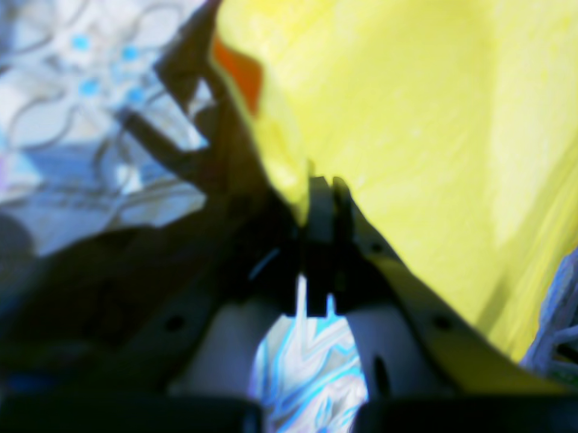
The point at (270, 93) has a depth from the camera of 10.1cm.
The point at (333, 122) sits 12.4cm from the camera.
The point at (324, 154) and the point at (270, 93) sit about 3.3cm from each other.
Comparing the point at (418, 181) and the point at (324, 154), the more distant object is the point at (418, 181).
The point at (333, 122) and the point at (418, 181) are 7.3cm apart.
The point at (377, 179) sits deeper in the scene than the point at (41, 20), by 7.9cm.
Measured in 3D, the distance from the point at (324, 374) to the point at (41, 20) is 16.8cm.
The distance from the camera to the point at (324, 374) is 16.5cm.
